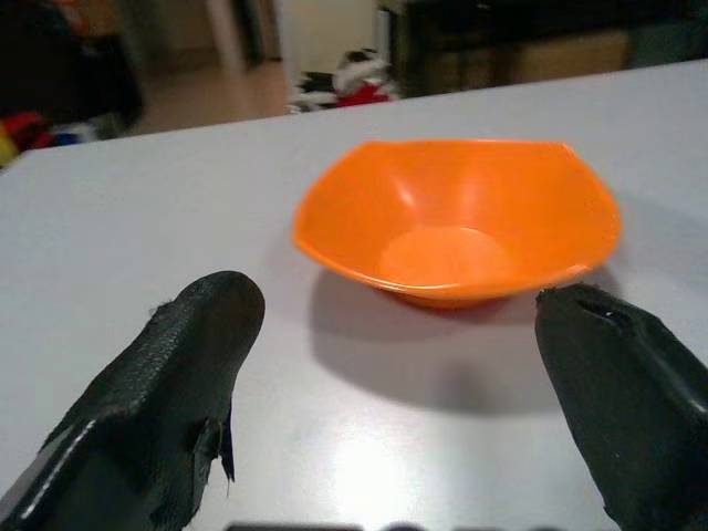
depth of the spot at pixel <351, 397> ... 0.256 metres
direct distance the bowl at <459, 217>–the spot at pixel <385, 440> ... 0.188 metres
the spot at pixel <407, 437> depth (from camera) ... 0.233 metres
